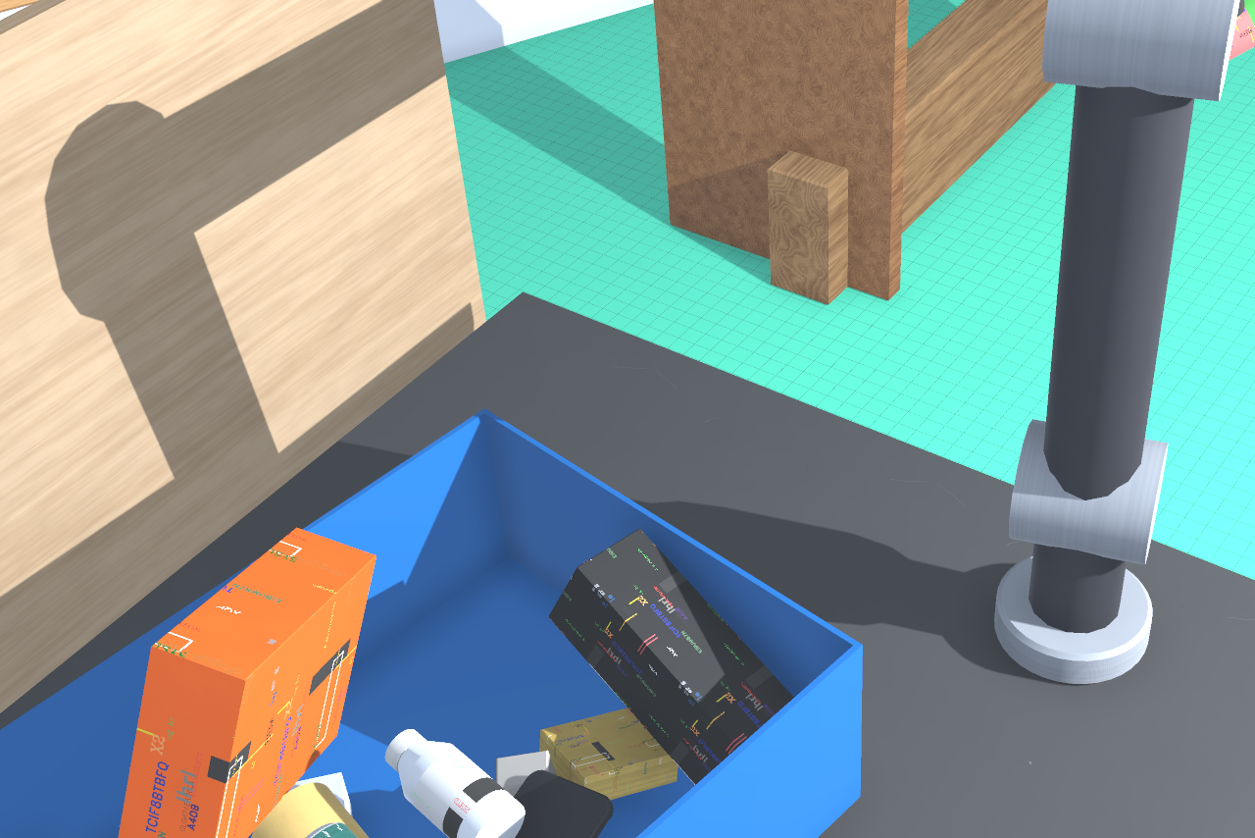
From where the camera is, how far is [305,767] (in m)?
1.25

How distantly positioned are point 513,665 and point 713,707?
0.831ft

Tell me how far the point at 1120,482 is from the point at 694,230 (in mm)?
1798

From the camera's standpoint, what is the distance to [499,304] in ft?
9.50

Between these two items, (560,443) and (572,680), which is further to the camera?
(560,443)

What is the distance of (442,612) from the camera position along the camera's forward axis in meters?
1.48

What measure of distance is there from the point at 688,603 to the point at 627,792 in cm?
14.5

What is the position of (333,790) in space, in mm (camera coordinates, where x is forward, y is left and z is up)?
(1293, 221, -279)

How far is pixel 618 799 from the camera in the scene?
4.325ft

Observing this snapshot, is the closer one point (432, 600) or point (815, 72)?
point (432, 600)

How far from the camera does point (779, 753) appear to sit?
46.26 inches

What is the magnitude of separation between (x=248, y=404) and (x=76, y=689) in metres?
0.48

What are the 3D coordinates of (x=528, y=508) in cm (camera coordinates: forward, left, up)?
(145.2, 8.3, -7.6)

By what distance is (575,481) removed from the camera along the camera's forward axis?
136.8 cm

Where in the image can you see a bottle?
(453, 789)

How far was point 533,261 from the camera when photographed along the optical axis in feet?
9.80

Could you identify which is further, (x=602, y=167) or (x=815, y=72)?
(x=602, y=167)

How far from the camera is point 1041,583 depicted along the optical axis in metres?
1.36
